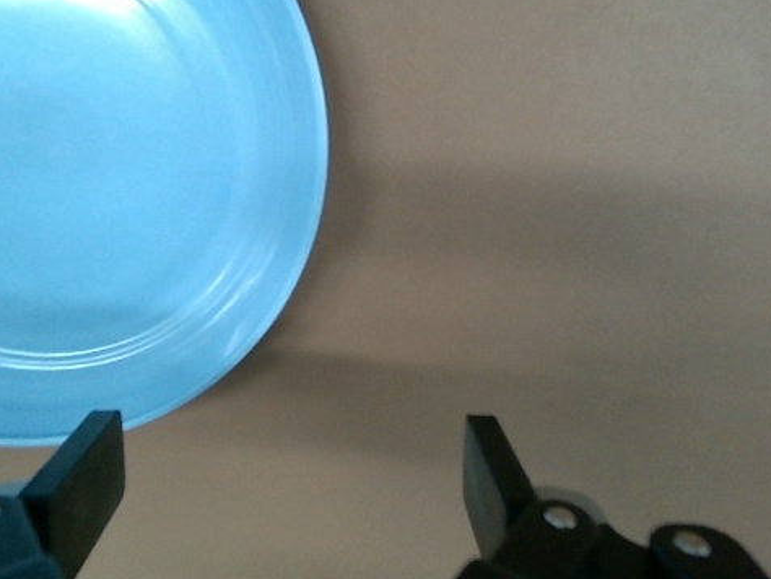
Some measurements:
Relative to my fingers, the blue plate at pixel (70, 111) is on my left.
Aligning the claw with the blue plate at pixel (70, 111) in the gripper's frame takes 3 inches left and 3 inches up.
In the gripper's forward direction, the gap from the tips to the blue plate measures 2 inches.
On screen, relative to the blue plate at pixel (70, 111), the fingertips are lower.
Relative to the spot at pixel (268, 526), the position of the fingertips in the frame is higher.
